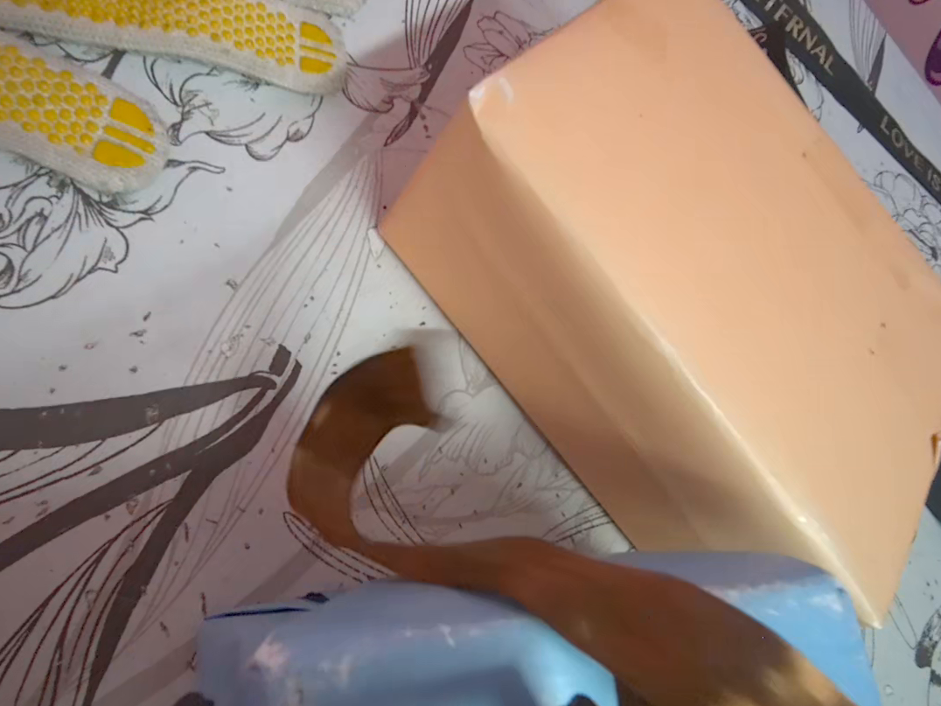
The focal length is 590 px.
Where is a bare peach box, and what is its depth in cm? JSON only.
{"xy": [634, 221], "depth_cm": 15.6}
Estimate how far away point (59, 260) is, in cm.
16.3
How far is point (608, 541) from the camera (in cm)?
20.3
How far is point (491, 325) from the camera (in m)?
0.188
